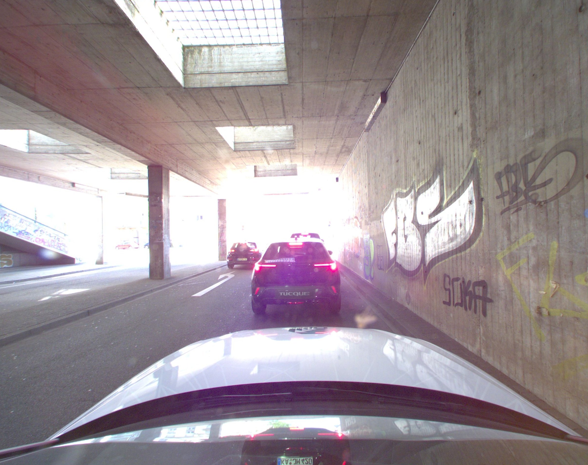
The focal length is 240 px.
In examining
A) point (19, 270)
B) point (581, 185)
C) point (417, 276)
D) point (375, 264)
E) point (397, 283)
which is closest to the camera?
point (581, 185)

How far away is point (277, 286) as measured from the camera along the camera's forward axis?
14.0ft

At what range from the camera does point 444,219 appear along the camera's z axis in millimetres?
3326

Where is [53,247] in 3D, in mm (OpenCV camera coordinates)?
(-14347, 899, 14976)

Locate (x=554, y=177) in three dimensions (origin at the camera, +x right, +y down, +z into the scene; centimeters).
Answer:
(213, -44, 185)

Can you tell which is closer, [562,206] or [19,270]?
[562,206]

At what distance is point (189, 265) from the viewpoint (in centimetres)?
1406

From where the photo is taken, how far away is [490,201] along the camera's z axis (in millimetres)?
2501

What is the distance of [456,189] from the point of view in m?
3.06

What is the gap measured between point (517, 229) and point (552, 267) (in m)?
0.45

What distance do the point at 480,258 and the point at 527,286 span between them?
2.01 ft

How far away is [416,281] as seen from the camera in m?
4.24

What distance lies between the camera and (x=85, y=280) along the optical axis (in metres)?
9.82

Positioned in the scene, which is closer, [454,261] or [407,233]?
[454,261]

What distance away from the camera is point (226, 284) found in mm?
7949

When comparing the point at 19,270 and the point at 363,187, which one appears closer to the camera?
the point at 363,187

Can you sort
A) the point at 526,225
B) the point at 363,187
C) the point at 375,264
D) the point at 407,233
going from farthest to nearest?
the point at 363,187 → the point at 375,264 → the point at 407,233 → the point at 526,225

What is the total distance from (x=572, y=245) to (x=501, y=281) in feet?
2.51

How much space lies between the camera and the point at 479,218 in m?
2.66

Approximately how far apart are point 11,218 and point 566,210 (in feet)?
65.8

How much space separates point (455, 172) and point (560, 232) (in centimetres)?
150

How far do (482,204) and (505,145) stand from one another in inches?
24.6

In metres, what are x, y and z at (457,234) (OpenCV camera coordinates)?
(2.18, 0.03, 3.05)
